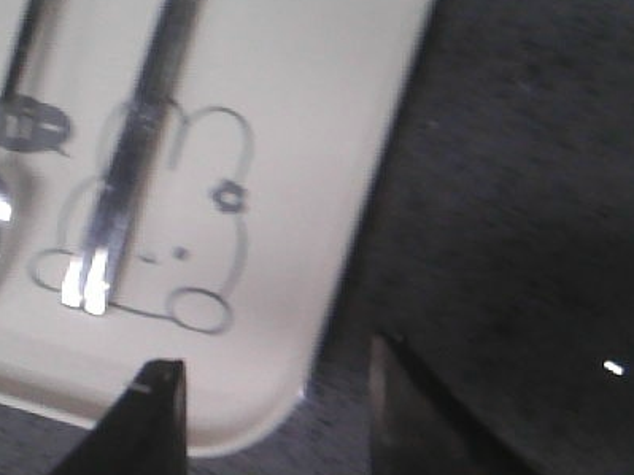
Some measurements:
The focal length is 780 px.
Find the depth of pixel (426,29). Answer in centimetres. approx. 24.5 centimetres
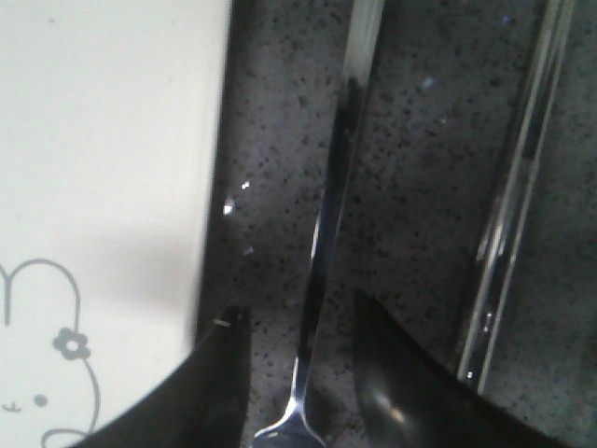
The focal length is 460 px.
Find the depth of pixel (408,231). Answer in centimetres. approx. 14.5 centimetres
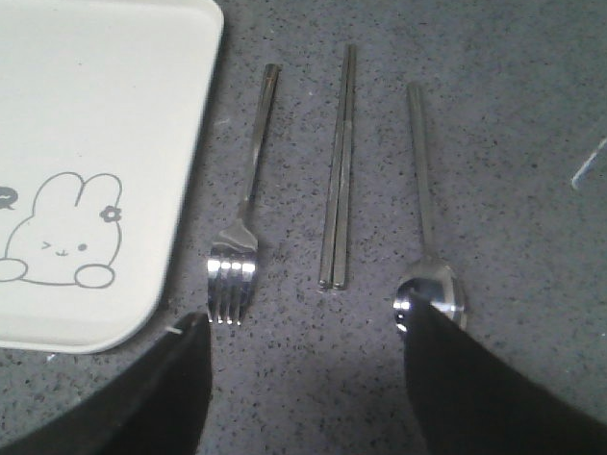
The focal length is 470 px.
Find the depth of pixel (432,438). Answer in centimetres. approx. 10.1 centimetres
